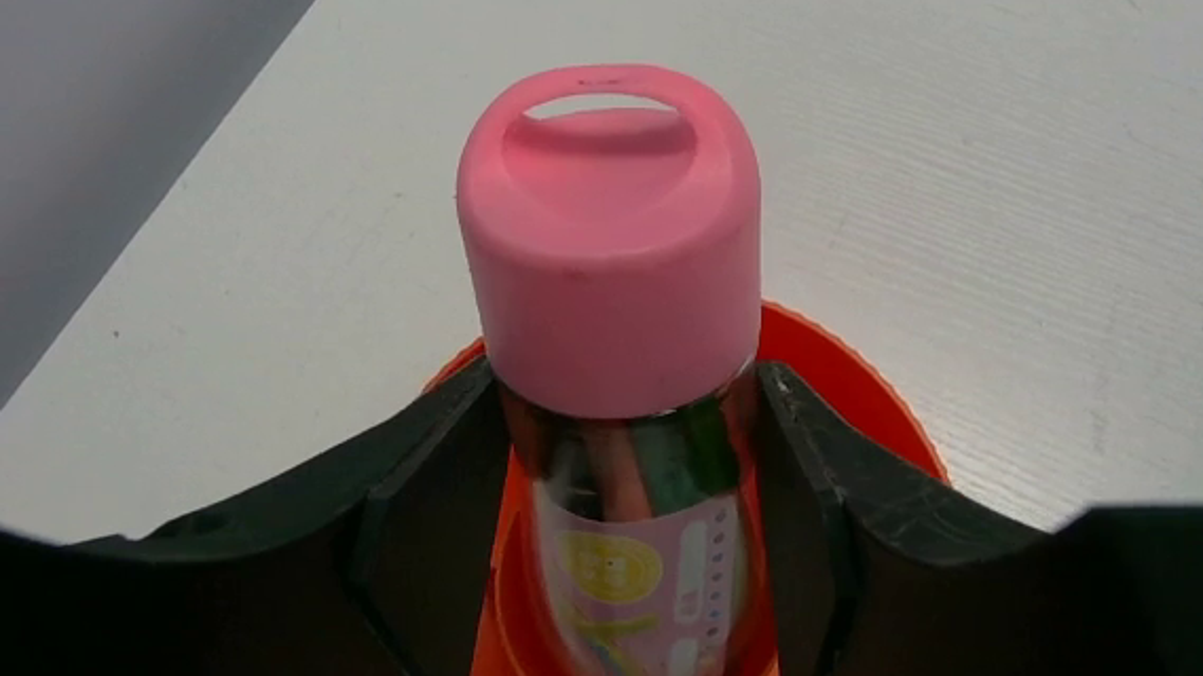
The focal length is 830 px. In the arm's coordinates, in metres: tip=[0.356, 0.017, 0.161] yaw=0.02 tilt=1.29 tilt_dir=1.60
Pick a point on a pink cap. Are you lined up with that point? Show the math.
Pink cap: at (609, 252)
Where the gripper would land, going straight down: (630, 376)
Offset right in the picture ≈ 0.001 m
Offset up in the picture ≈ 0.001 m
Picture right, in the arm's axes = (cos(yaw), sin(yaw)) = (cos(0.02), sin(0.02)) = (1.000, 0.020)
Picture up, in the arm's axes = (-sin(yaw), cos(yaw)) = (-0.020, 1.000)
Move = offset right · picture right + offset up · picture up = 0.001 · (1.000, 0.020) + 0.001 · (-0.020, 1.000) = (0.001, 0.001) m
Target = tip + move = (0.356, 0.017) + (0.001, 0.001) = (0.357, 0.018) m
Length of the move = √(0.001² + 0.001²) = 0.001 m
Lined up (within 0.02 m)? 0.001 < 0.02, so yes
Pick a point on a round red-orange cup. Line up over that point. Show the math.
Round red-orange cup: at (859, 389)
Where the gripper would land, going straight down: (630, 376)
Offset right in the picture ≈ 0.052 m
Offset up in the picture ≈ 0.014 m
Picture right, in the arm's axes = (cos(yaw), sin(yaw)) = (cos(0.02), sin(0.02)) = (1.000, 0.020)
Picture up, in the arm's axes = (-sin(yaw), cos(yaw)) = (-0.020, 1.000)
Move = offset right · picture right + offset up · picture up = 0.052 · (1.000, 0.020) + 0.014 · (-0.020, 1.000) = (0.052, 0.015) m
Target = tip + move = (0.356, 0.017) + (0.052, 0.015) = (0.408, 0.032) m
Length of the move = √(0.052² + 0.015²) = 0.054 m
Already lined up (within 0.02 m)? 0.054 ≥ 0.02, so no
